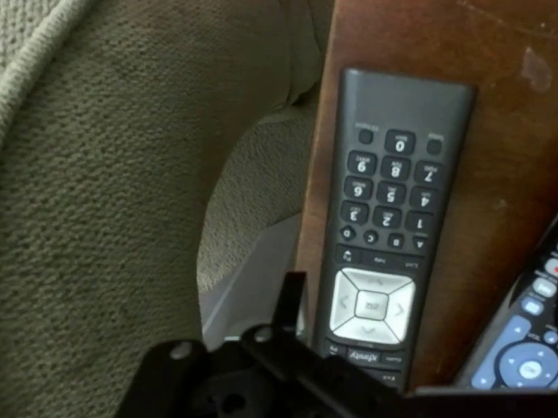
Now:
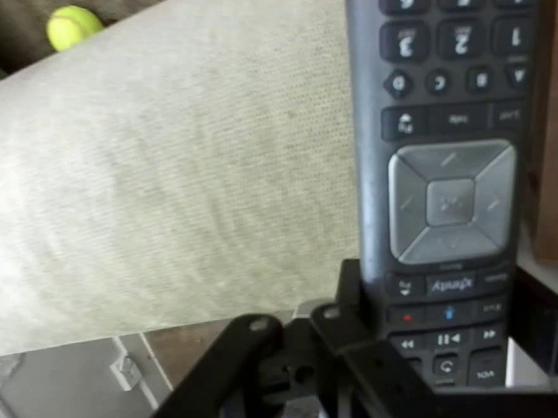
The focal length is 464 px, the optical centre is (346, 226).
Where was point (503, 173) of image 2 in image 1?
moved
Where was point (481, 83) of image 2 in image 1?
moved
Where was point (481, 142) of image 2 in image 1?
moved
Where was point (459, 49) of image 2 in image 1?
moved
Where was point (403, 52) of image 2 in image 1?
moved
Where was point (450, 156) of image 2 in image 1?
moved
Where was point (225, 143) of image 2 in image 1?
out of view
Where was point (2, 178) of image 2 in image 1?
out of view
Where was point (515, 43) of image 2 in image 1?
moved
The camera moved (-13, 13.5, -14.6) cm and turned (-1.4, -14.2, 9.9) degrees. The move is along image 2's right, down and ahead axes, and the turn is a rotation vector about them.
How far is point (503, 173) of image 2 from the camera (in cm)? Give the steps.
Match in image 1: it moved, so can't triangulate
Depth by eye ≈ 13.5 cm
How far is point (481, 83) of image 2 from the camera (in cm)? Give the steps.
Match in image 1: it moved, so can't triangulate
Depth by eye ≈ 12.5 cm
